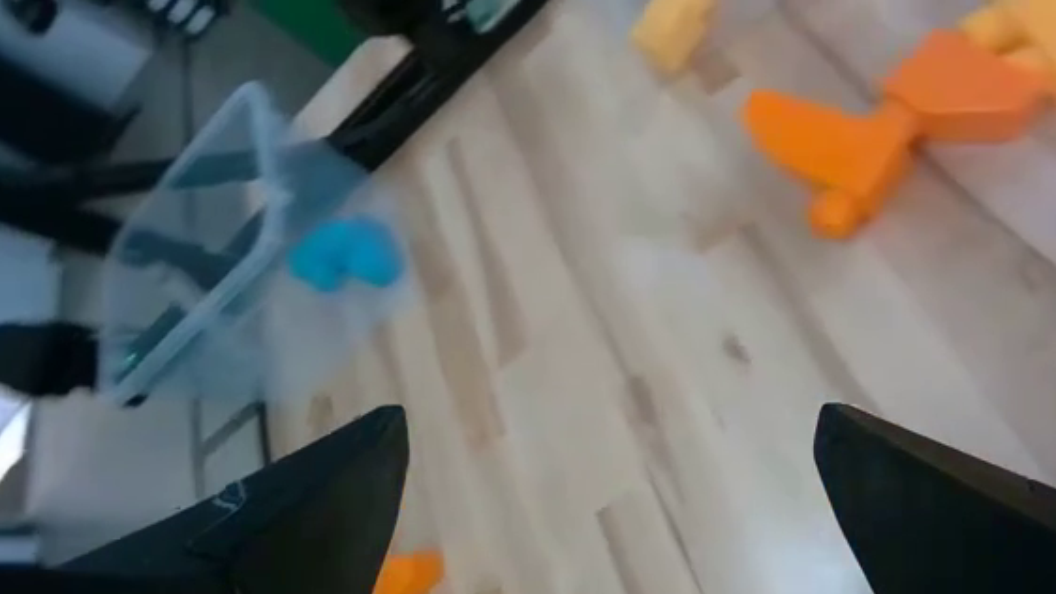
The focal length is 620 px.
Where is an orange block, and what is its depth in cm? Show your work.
Pixel: (974, 94)
Endpoints: (901, 63), (1026, 128)
Size in the image = sqrt((1026 - 901)^2 + (128 - 63)^2) = 141 px
True size ≈ 6.7 cm
Distance from the camera = focal length * true size / size in the image = 620 * 6.7 / 141 = 29.5 cm
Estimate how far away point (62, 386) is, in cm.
73.8
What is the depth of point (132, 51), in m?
3.80
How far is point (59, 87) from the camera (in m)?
3.67
